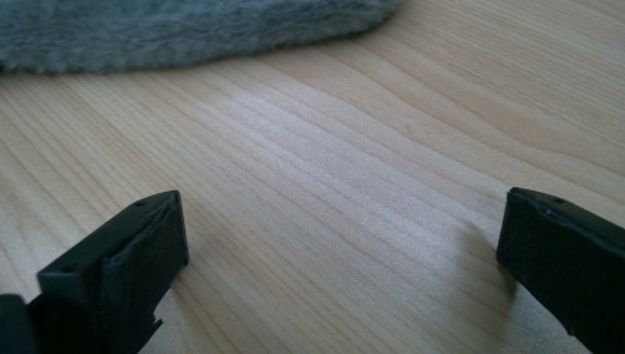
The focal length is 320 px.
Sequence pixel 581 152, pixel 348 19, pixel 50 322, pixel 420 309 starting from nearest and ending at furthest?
1. pixel 50 322
2. pixel 420 309
3. pixel 581 152
4. pixel 348 19

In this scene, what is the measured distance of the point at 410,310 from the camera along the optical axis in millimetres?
89

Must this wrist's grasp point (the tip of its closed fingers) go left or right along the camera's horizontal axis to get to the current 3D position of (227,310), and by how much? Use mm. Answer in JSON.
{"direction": "left", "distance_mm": 32}

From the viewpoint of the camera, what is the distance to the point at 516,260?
0.257 feet

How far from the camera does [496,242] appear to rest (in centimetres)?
9.8

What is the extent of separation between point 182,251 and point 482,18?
0.516 feet

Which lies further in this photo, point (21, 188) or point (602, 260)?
point (21, 188)

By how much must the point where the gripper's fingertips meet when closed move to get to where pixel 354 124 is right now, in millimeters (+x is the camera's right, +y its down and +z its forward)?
(7, -26, 5)

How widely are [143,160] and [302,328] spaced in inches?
3.02

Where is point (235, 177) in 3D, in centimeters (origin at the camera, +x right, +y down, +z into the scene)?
(-2.6, 0.0, 10.8)

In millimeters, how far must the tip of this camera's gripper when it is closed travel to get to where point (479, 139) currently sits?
55

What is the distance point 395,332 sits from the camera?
0.086 metres

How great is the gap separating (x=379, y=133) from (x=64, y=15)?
12.8 cm

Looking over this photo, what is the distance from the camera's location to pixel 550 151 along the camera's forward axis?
0.113m

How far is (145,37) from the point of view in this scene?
0.407 ft

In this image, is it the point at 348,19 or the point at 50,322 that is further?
the point at 348,19

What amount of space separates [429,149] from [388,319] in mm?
59

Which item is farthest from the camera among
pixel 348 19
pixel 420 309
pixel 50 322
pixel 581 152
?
pixel 348 19

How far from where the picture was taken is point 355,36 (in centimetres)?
13.9

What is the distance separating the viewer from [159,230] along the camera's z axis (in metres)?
0.070

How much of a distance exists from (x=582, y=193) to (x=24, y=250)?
0.177 meters

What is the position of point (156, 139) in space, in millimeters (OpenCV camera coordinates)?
(-56, -13, 115)

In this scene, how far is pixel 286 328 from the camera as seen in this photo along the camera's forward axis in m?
0.087

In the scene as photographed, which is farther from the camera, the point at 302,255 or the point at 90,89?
the point at 90,89

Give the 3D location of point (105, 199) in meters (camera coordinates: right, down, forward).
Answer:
(-0.067, 0.008, 0.104)

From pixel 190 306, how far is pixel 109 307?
36 millimetres

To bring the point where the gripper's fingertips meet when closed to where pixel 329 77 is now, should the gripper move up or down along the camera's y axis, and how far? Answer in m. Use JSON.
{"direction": "up", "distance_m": 0.046}
